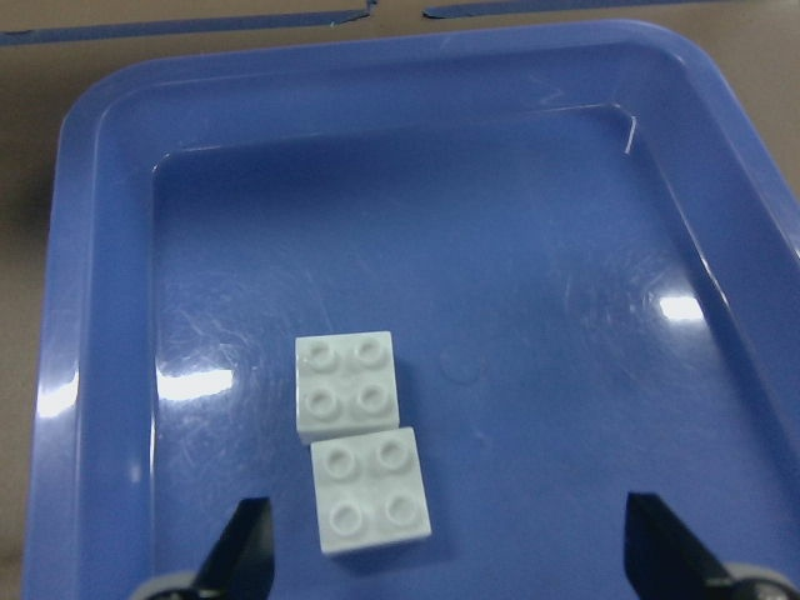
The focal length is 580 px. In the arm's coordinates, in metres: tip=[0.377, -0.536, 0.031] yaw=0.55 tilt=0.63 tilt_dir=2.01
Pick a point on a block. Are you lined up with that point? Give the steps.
Block: at (368, 475)
Spot straight below the gripper: (433, 527)
Gap right in the picture ≈ -0.020 m
Gap up in the picture ≈ 0.013 m
Picture right, in the arm's axes = (cos(yaw), sin(yaw)) = (cos(0.55), sin(0.55)) = (0.853, 0.523)
Picture up, in the arm's axes = (-sin(yaw), cos(yaw)) = (-0.523, 0.853)
Move = gap right × picture right + gap up × picture up = -0.020 × (0.853, 0.523) + 0.013 × (-0.523, 0.853) = (-0.024, 0.001) m
New position = tip + move = (0.377, -0.536) + (-0.024, 0.001) = (0.353, -0.535) m
Distance to move = √((-0.024)² + 0.001²) = 0.024 m
Lined up (within 0.02 m)? 0.024 ≥ 0.02, so no
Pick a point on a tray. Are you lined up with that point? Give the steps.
Tray: at (554, 205)
Spot straight below the gripper: (433, 527)
Gap right in the picture ≈ 0.057 m
Gap up in the picture ≈ 0.127 m
Picture right, in the arm's axes = (cos(yaw), sin(yaw)) = (cos(0.55), sin(0.55)) = (0.853, 0.523)
Picture up, in the arm's axes = (-sin(yaw), cos(yaw)) = (-0.523, 0.853)
Move = gap right × picture right + gap up × picture up = 0.057 × (0.853, 0.523) + 0.127 × (-0.523, 0.853) = (-0.018, 0.138) m
New position = tip + move = (0.377, -0.536) + (-0.018, 0.138) = (0.359, -0.398) m
Distance to move = √((-0.018)² + 0.138²) = 0.139 m
Lined up (within 0.02 m)? 0.139 ≥ 0.02, so no
